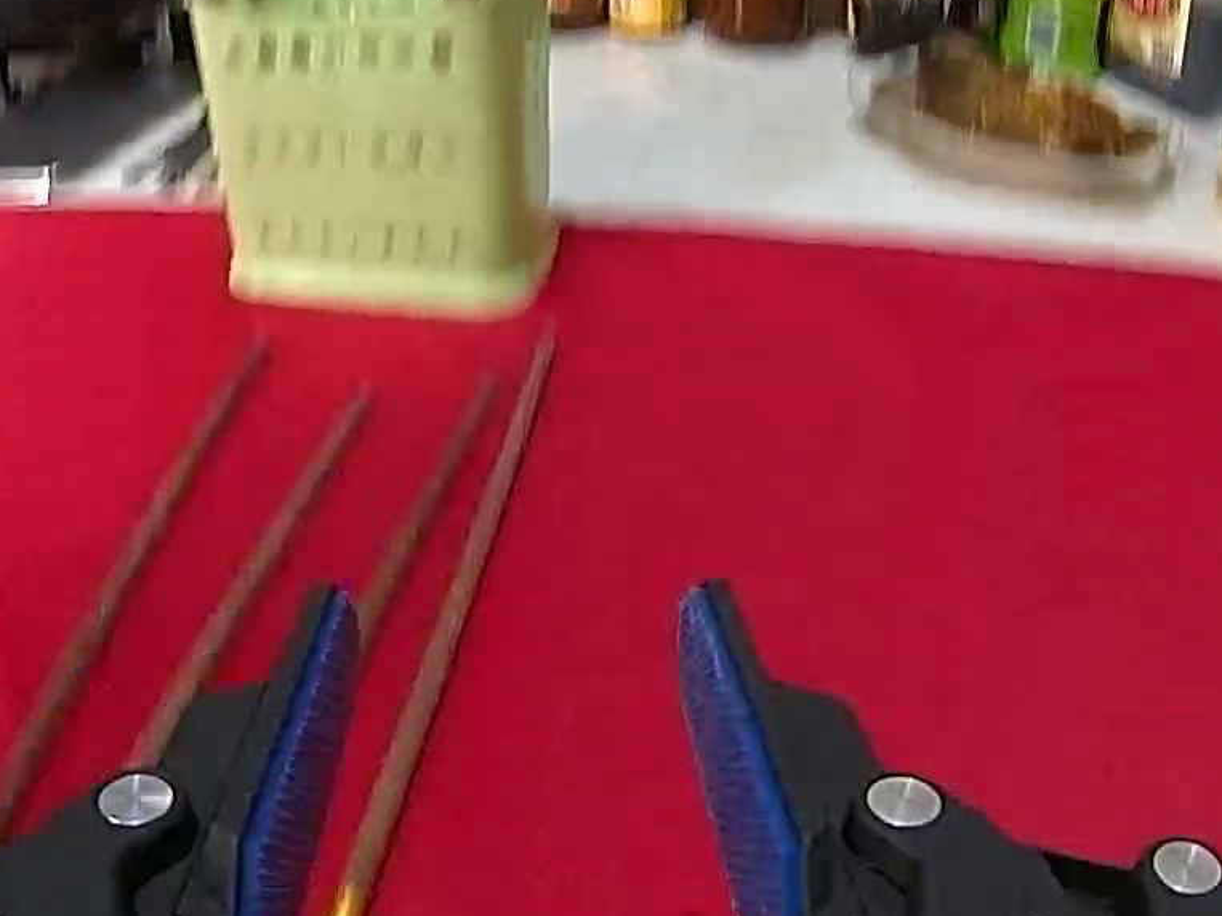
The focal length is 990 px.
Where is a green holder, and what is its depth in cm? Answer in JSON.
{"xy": [370, 98], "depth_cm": 36.9}
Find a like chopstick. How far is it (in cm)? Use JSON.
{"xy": [415, 721], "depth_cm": 23.3}
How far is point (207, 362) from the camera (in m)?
0.382
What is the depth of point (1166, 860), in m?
0.062
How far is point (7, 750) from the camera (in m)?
0.224
